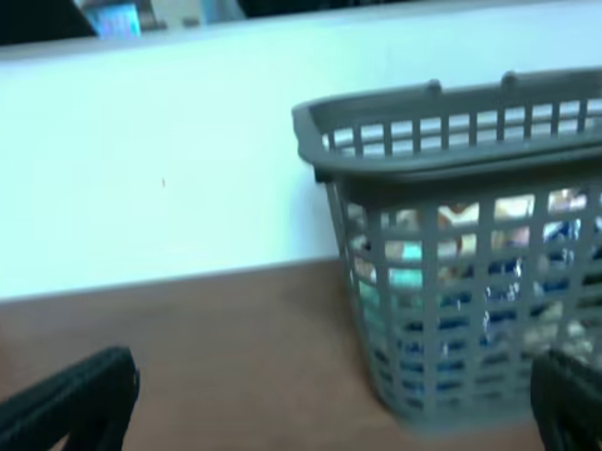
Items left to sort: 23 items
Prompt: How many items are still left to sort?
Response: 23 items

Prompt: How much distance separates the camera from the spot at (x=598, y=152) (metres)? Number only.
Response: 0.216

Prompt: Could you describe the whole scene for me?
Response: A grey plastic basket with slotted sides stands on a brown surface, with some colourful items visible through its gaps. Behind it is a plain white wall or panel, and two dark gripper fingers show at the lower edges. The picture is a bit blurry.

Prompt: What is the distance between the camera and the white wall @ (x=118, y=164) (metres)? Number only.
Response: 0.644

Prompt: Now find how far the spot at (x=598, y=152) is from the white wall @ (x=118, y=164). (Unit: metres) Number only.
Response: 0.620

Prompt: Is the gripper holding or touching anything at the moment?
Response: No, the gripper's fingers are open and there is nothing between them.

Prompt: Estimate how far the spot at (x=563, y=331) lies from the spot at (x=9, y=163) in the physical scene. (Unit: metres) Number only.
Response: 0.746

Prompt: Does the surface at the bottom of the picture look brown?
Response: Yes, the surface is brown.

